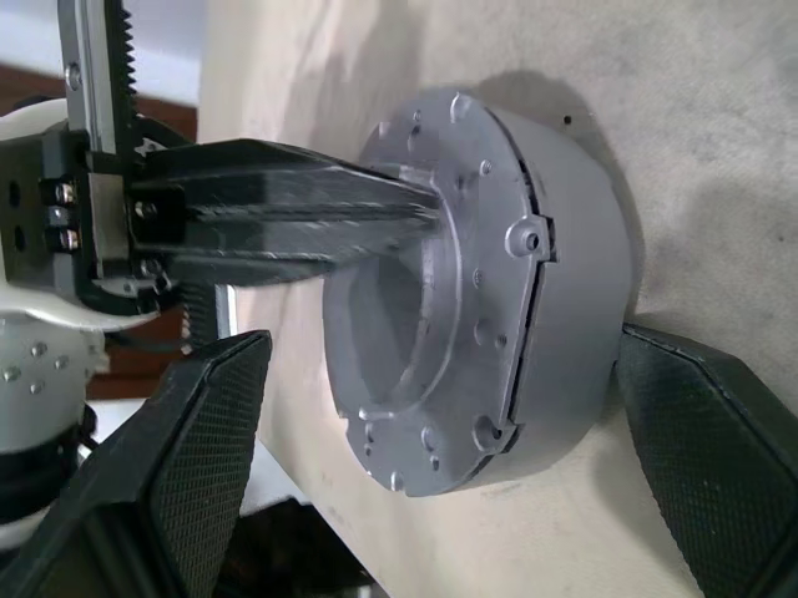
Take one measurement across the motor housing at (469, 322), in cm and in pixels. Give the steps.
Actual size ≈ 8.0 cm
Edge pixels: (420, 496), (527, 120)
Apparent size = sqrt((527 - 420)^2 + (496 - 120)^2) = 391 px
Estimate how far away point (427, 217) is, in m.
0.11
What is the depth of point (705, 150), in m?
0.09
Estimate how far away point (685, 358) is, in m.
0.07
